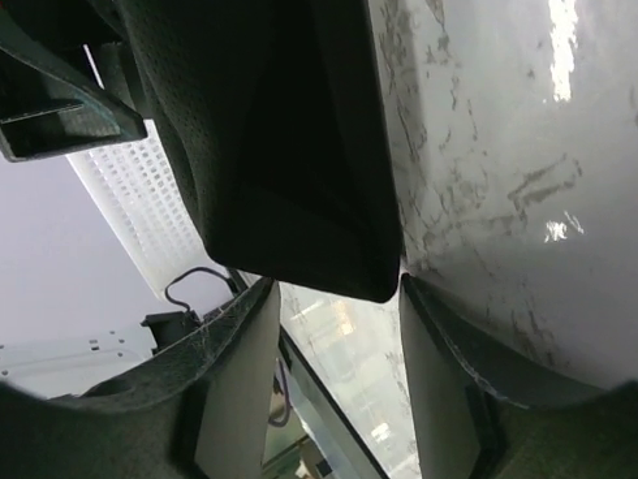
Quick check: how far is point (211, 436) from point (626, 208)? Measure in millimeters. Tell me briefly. Approximately 65 mm.
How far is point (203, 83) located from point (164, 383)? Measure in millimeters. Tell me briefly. Roughly 78 mm in a straight line.
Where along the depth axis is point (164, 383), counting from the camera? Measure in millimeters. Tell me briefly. Maybe 76 mm.
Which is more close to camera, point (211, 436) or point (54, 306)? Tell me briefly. Closer: point (211, 436)
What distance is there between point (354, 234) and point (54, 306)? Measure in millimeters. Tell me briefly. Best guess: 897 mm.
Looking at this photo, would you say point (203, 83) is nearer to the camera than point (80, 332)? Yes
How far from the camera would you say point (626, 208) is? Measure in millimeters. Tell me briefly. Estimated at 66 mm.
